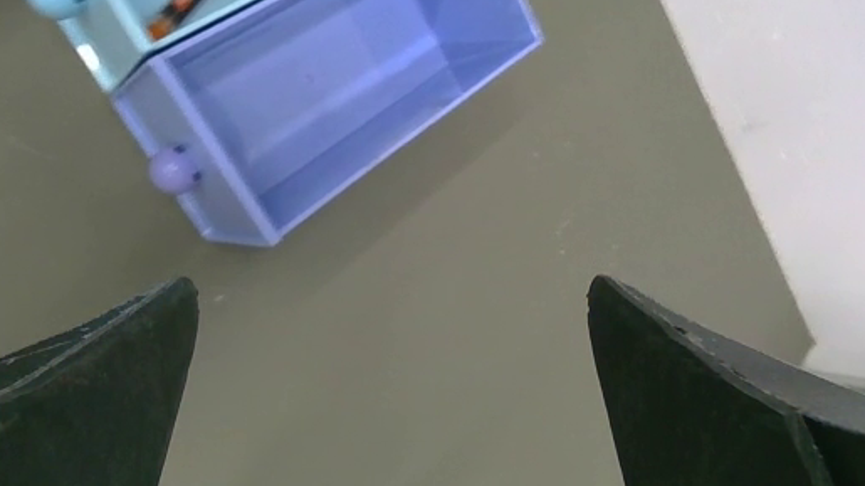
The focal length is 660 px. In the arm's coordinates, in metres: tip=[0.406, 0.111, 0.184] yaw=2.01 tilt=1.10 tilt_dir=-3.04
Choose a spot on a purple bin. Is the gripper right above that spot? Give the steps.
Purple bin: at (271, 108)
Spot straight below the gripper: (187, 290)
Offset right in the image ≈ 0.033 m
Offset up in the image ≈ 0.084 m
Image right, in the arm's axes = (cos(yaw), sin(yaw)) = (cos(2.01), sin(2.01)) = (-0.425, 0.905)
Image up, in the arm's axes = (-sin(yaw), cos(yaw)) = (-0.905, -0.425)
Move = offset right × image right + offset up × image up = 0.033 × (-0.425, 0.905) + 0.084 × (-0.905, -0.425) = (-0.090, -0.006) m
Target = tip + move = (0.406, 0.111) + (-0.090, -0.006) = (0.316, 0.105) m
Length of the move = √((-0.090)² + (-0.006)²) = 0.090 m
Lined up (within 0.02 m)? 0.090 ≥ 0.02, so no
